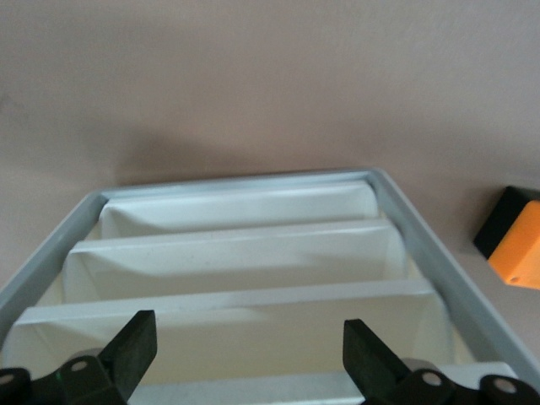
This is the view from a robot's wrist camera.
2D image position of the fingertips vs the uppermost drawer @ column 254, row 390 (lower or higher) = Higher.
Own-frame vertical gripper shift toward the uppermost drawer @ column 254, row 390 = Down.
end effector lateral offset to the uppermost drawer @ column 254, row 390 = Right by 2 millimeters.
